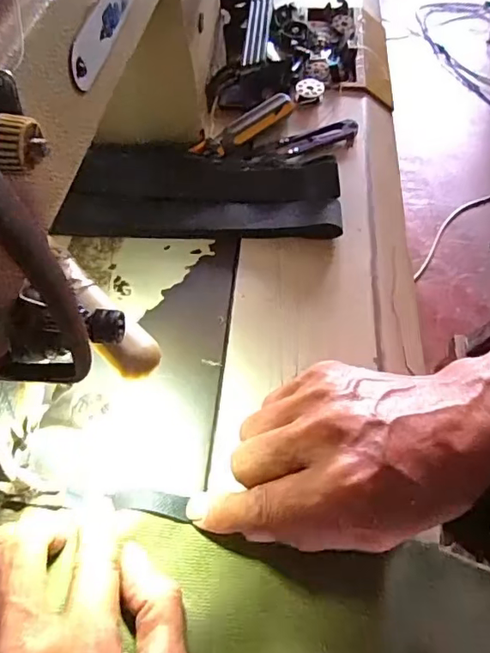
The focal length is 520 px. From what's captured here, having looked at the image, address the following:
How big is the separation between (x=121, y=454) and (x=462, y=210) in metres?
1.324

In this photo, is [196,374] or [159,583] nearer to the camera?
[159,583]

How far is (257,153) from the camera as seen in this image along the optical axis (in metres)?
0.406

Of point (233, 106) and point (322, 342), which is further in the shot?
point (233, 106)

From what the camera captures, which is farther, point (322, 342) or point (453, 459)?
point (322, 342)

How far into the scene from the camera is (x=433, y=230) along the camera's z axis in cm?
134.5

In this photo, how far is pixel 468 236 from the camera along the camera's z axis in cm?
134.0

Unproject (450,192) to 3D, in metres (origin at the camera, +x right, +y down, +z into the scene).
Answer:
(0.578, -0.382, 1.419)

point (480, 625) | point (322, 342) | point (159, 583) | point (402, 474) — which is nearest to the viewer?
point (402, 474)

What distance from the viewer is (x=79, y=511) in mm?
276

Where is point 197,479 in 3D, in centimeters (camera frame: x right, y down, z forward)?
(-2.4, 7.5, 28.9)

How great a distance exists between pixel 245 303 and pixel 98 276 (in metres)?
0.104

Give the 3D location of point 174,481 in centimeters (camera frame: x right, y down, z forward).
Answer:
(-3.6, 7.6, 28.8)

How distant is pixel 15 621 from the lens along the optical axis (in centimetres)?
20.9

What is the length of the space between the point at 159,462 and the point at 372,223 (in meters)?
0.217

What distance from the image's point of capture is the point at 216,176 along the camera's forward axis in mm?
382

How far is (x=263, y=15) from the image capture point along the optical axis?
0.420 meters

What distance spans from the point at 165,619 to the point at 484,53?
6.952 ft

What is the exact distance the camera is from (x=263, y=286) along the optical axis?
1.142 feet

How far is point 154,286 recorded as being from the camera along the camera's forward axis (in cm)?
35.4

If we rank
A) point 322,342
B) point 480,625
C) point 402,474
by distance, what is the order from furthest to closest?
1. point 322,342
2. point 480,625
3. point 402,474

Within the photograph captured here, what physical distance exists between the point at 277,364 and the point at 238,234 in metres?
0.100

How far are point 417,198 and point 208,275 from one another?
1210 mm
